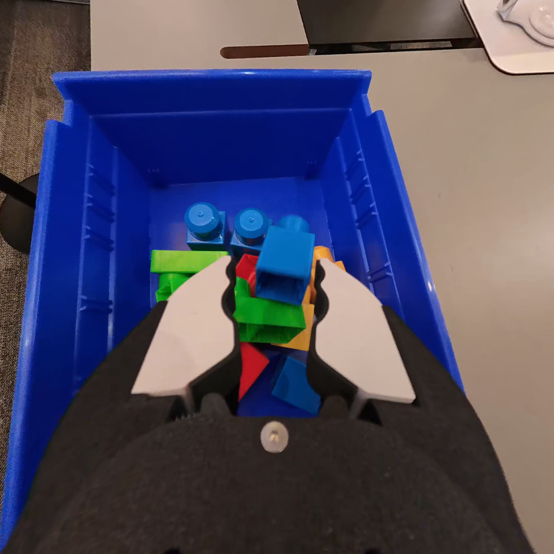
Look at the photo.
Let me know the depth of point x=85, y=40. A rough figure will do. Somewhere near 121cm.
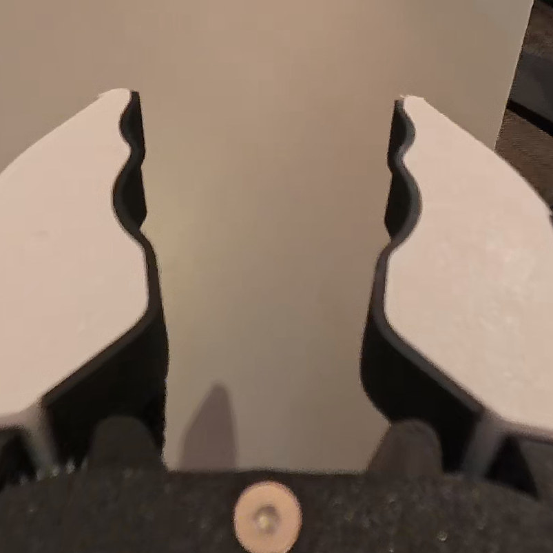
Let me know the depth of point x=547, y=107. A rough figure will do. Somewhere near 48cm.
